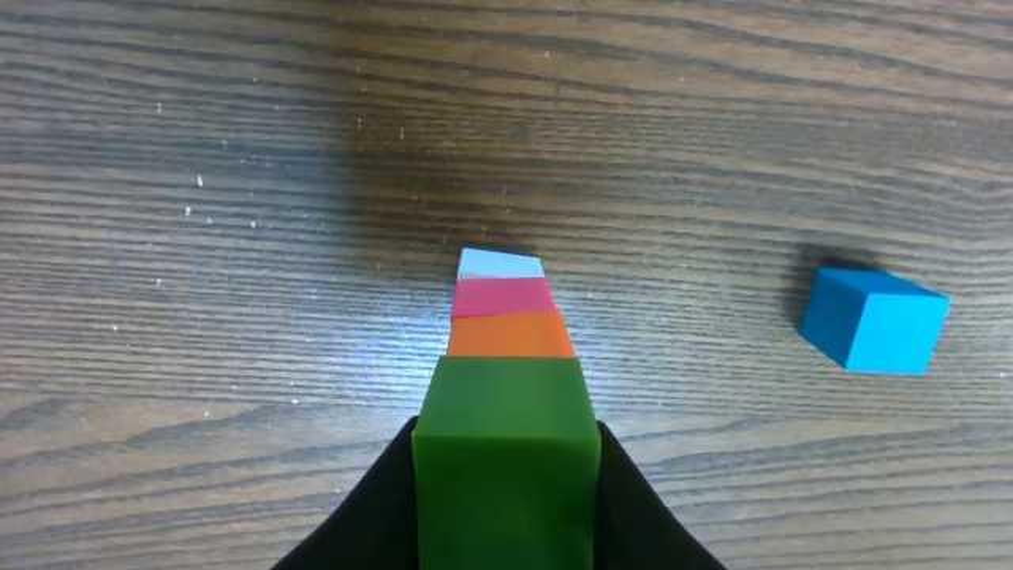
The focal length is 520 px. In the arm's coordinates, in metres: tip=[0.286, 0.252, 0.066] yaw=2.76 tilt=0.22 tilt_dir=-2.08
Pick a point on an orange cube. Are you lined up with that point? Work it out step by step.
Orange cube: at (507, 334)
Where the gripper would land: (505, 449)
Offset right in the image ≈ 0.000 m
Offset up in the image ≈ 0.018 m
Image right, in the arm's axes = (cos(yaw), sin(yaw)) = (cos(2.76), sin(2.76)) = (-0.928, 0.372)
Image up, in the arm's axes = (-sin(yaw), cos(yaw)) = (-0.372, -0.928)
Move = offset right × image right + offset up × image up = 0.000 × (-0.928, 0.372) + 0.018 × (-0.372, -0.928) = (-0.007, -0.017) m
Goal = tip + move = (0.286, 0.252) + (-0.007, -0.017) = (0.279, 0.235) m
Distance to move = √((-0.007)² + (-0.017)²) = 0.018 m
Lined up (within 0.02 m)? 0.018 < 0.02, so yes
